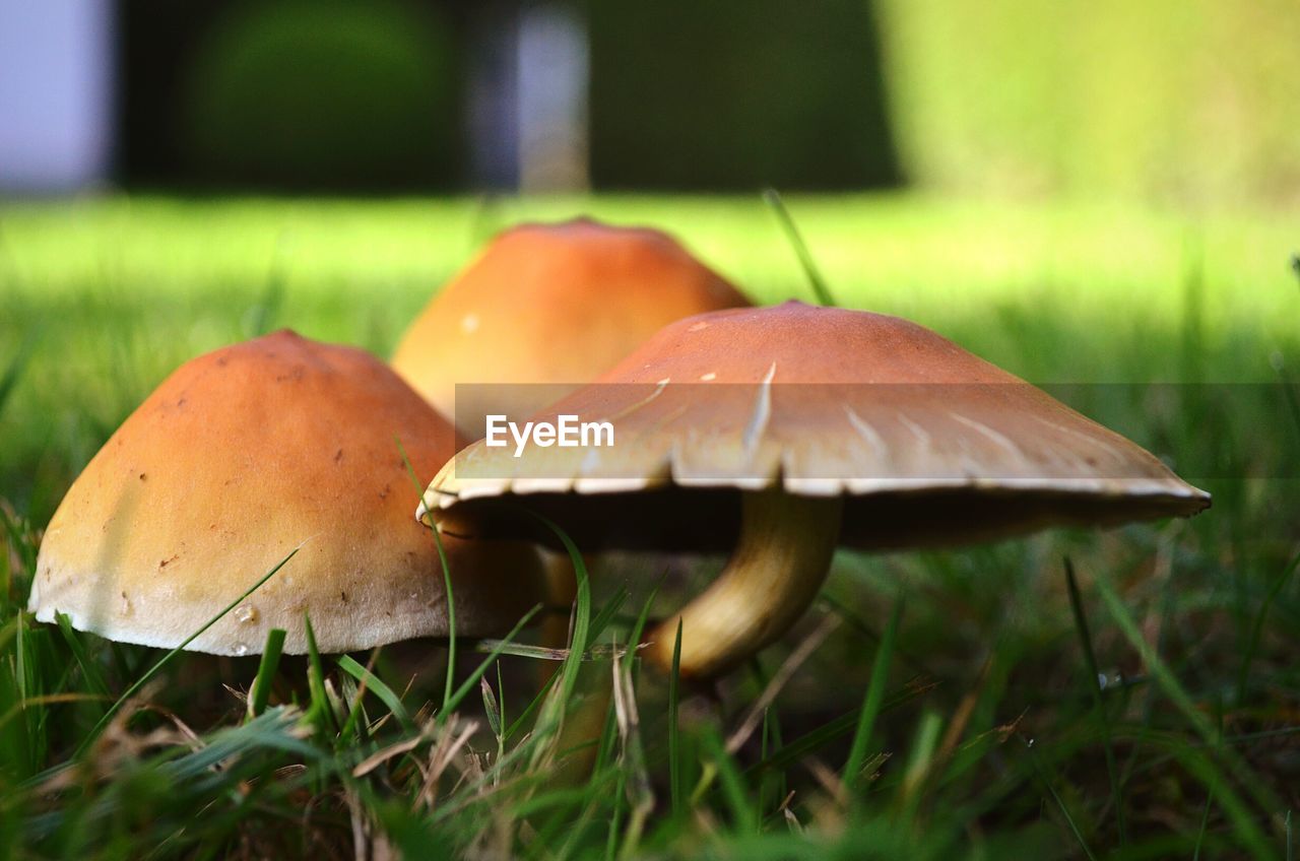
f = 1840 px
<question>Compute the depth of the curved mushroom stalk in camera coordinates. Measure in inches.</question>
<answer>Roughly 6.6 in</answer>
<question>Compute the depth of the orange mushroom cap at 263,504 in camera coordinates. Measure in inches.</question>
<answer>Roughly 6.0 in</answer>
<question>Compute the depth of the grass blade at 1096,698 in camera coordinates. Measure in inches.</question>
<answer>Roughly 6.1 in</answer>
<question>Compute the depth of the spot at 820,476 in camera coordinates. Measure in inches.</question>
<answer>Roughly 5.2 in</answer>
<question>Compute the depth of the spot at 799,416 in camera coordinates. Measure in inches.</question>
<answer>Roughly 5.4 in</answer>
